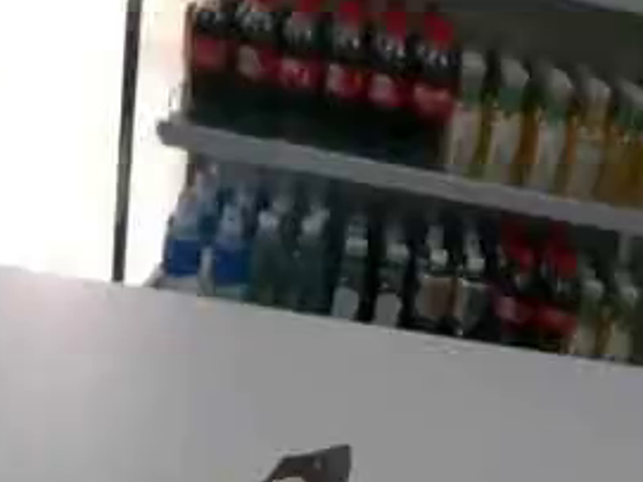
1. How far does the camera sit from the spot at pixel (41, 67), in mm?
2002mm
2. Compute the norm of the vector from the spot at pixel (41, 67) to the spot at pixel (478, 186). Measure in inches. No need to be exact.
47in
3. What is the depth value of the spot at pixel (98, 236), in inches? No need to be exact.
84in
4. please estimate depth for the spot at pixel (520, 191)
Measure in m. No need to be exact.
1.29m
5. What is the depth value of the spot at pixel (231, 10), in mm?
1308mm
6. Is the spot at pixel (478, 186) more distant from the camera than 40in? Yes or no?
yes
